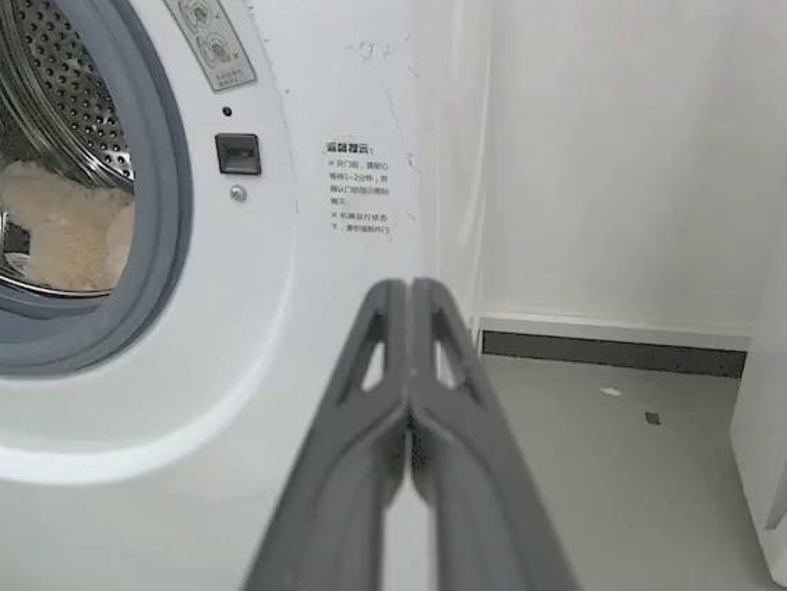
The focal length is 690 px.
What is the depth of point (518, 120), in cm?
83.1
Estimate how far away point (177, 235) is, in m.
0.393
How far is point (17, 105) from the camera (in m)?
0.692
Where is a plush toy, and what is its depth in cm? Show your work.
Location: (73, 215)
Opposite edges: (41, 284), (74, 182)
Span in pixels = sqrt((74 - 41)^2 + (284 - 182)^2) = 107 px
Physical span ≈ 9.4 cm
Depth = focal length * physical span / span in pixels = 690 * 9.4 / 107 = 60.6 cm
